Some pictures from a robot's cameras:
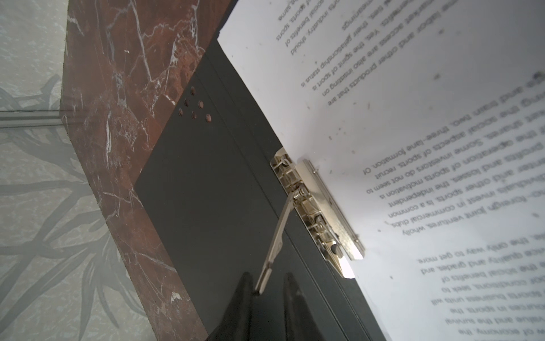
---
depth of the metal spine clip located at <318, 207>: It's 13.2 cm away.
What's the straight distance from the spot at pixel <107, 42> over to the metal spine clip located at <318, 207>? I'd say 33.6 cm.
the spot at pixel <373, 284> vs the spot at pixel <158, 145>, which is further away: That's the spot at pixel <158, 145>.
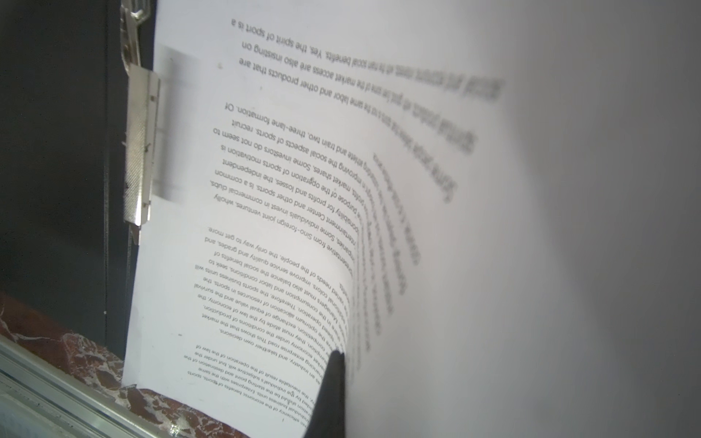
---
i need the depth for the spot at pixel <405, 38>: I'd estimate 9.8 cm.
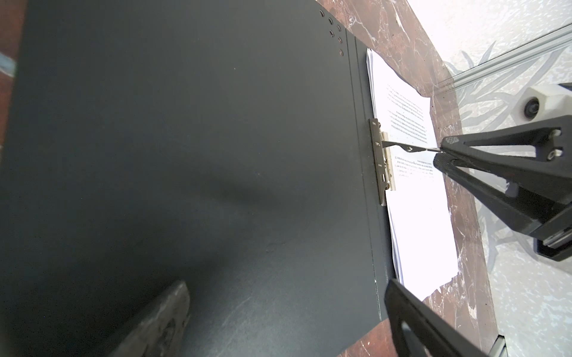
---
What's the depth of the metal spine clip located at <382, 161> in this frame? It's about 23.7 cm away.
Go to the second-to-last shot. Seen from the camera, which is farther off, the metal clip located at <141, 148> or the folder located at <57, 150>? It's the folder.
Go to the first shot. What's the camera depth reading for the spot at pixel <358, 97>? It's about 10.7 cm away.
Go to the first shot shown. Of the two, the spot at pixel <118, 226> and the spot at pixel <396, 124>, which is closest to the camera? The spot at pixel <396, 124> is the nearer one.
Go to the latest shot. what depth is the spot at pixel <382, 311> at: About 19.7 cm.
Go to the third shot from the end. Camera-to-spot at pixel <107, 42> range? Estimated at 25.8 cm.
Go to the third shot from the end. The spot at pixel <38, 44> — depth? Looks like 36.6 cm.
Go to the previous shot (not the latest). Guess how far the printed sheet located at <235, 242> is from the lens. Maybe 13.7 cm.
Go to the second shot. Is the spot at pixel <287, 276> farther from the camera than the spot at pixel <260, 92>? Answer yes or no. yes
